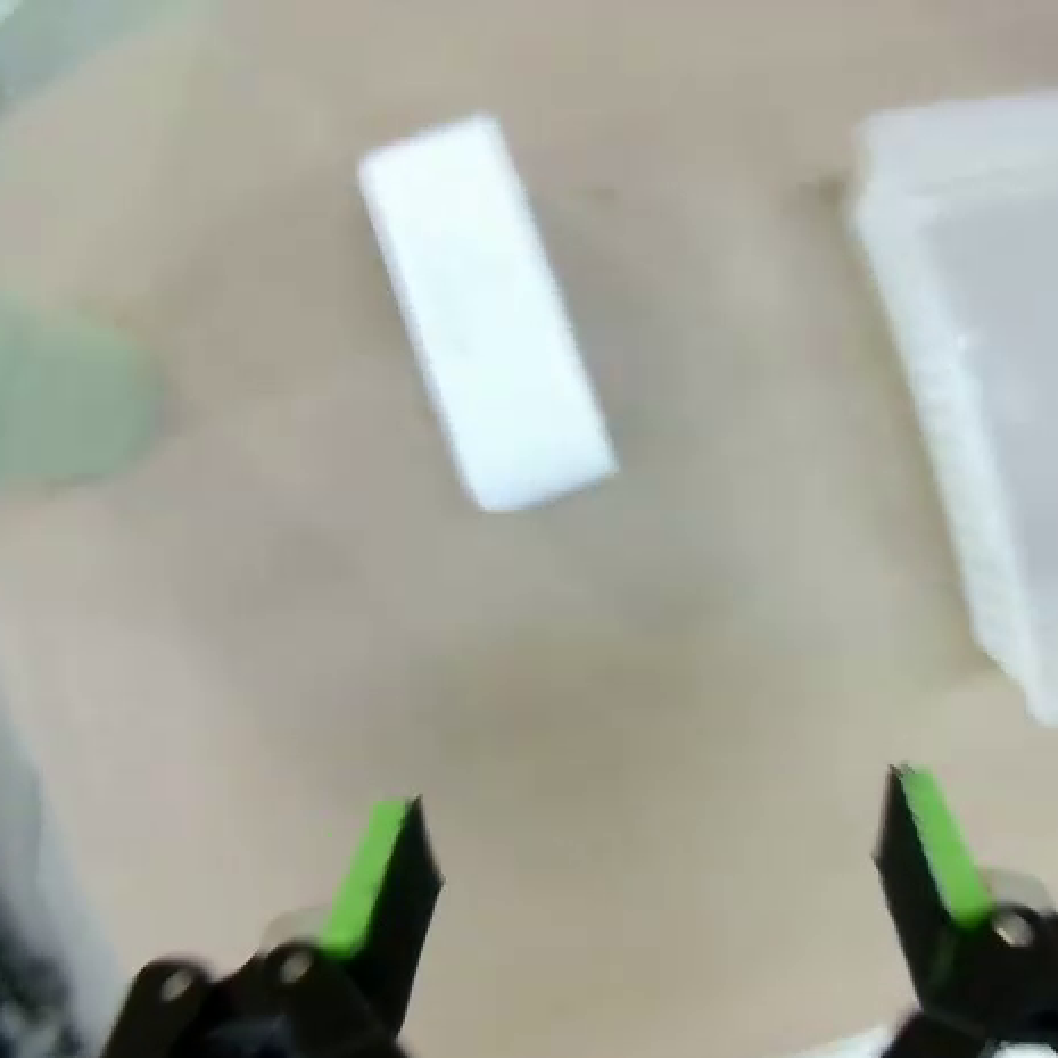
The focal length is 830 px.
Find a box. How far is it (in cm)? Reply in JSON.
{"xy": [485, 312], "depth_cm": 26.2}
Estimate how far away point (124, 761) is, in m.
0.363
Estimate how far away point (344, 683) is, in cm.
35.0
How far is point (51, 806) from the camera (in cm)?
37.1
